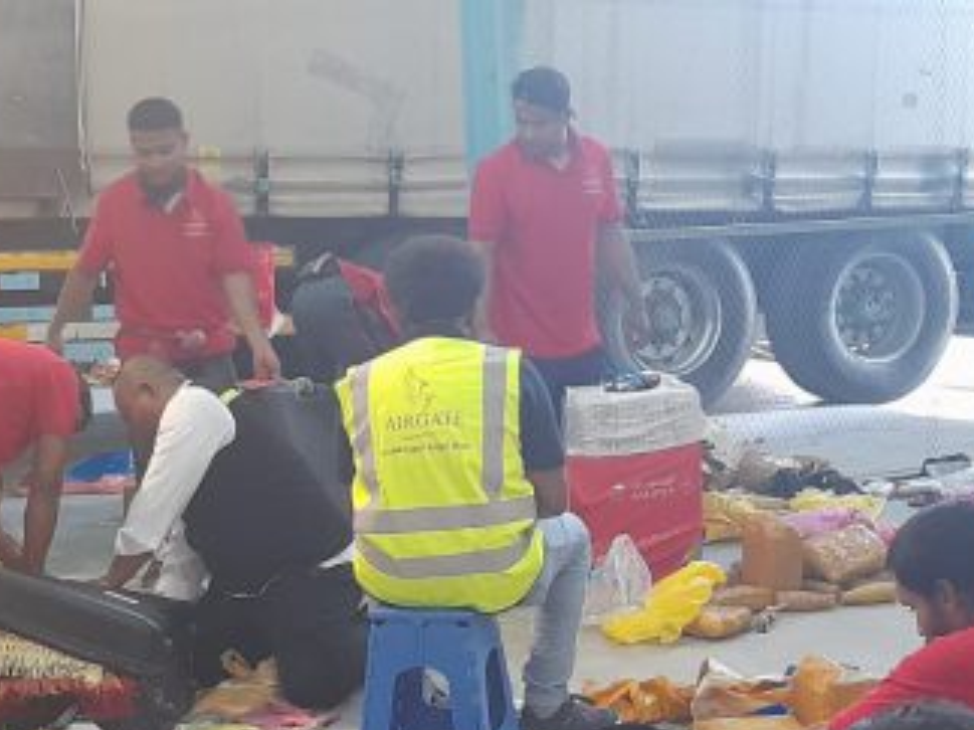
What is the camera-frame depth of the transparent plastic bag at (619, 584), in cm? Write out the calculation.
Edges: (620, 534), (620, 613)
Physical span parallel to the image plane ≈ 28.6 cm
Span in pixels = 613 − 534 = 79 px
Focal length ≈ 1930 px
Distance from the camera = focal length × physical span / span in pixels = 1930 × 28.6 / 79 = 698.7 cm
